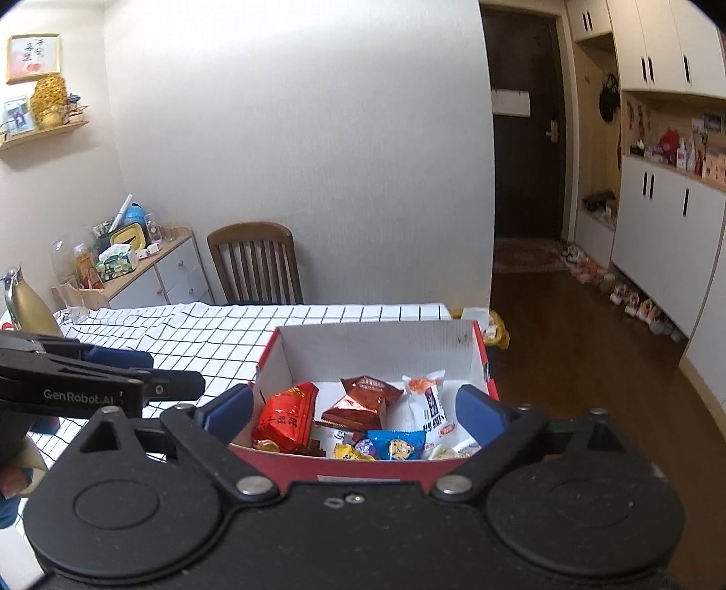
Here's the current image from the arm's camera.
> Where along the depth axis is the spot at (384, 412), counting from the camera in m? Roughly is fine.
0.4 meters
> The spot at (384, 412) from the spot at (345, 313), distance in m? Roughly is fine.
0.3 meters
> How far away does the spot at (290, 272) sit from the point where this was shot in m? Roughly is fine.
1.2 meters
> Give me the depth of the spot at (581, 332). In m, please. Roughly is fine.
1.6 meters
